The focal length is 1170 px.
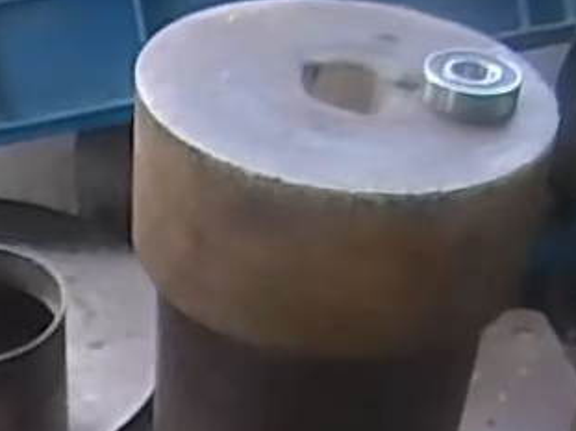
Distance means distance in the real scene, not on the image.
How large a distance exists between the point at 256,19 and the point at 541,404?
318mm

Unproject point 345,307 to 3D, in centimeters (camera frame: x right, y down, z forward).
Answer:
(1.9, 3.1, 38.3)

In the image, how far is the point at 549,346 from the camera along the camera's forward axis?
0.70m

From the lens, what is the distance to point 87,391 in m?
0.60

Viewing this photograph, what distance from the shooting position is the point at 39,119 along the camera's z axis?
2.262 feet

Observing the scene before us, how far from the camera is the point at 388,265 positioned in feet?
1.20

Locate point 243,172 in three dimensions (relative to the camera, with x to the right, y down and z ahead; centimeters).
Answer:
(-1.4, -1.3, 36.3)

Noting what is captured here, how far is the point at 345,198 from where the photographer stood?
356mm

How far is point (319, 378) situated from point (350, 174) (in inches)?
3.87

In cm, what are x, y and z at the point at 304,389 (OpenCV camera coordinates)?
(0.6, 6.5, 43.2)

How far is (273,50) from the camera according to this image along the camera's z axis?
16.85 inches

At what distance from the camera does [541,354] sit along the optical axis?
0.70m

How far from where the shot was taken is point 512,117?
0.40m

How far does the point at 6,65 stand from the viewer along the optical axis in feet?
2.25
